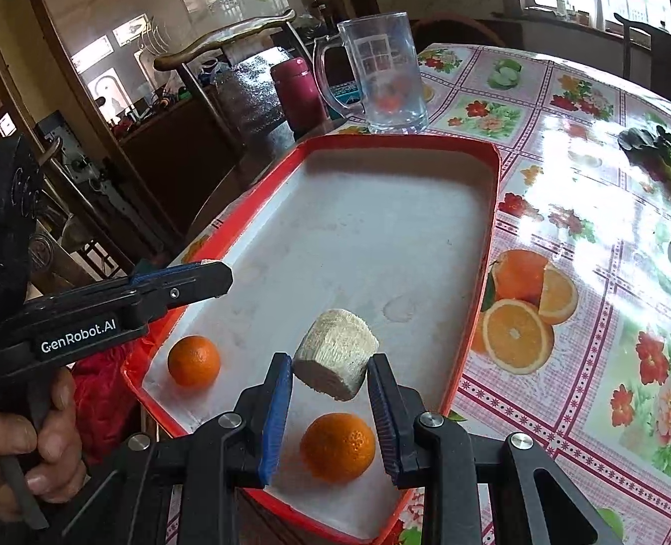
camera-to-pixel x=488, y=442 distance: 2.7in.
depth to pixel x=576, y=233: 7.2in.
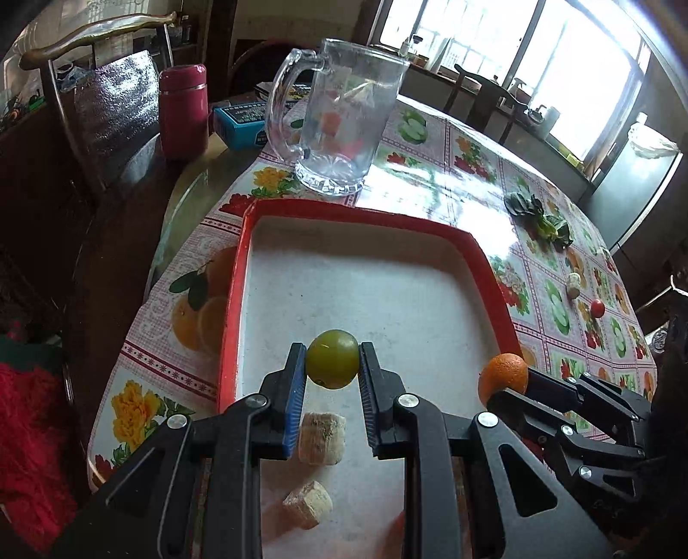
camera-to-pixel x=320, y=228 distance: 8.2in.
depth to pixel x=413, y=262: 8.8in.
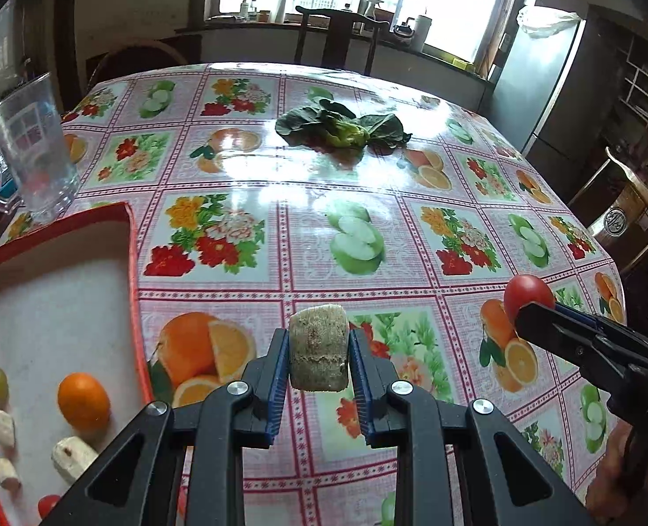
camera-to-pixel x=246, y=389 distance: 3.0in.
depth to pixel x=272, y=399: 2.9in.
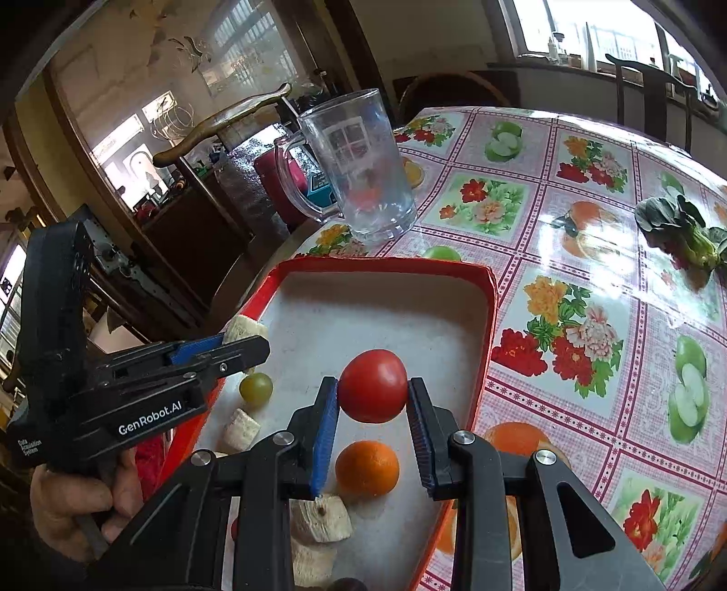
camera-to-pixel x=333, y=405 distance: 4.1in.
depth to pixel x=230, y=373: 5.8in.
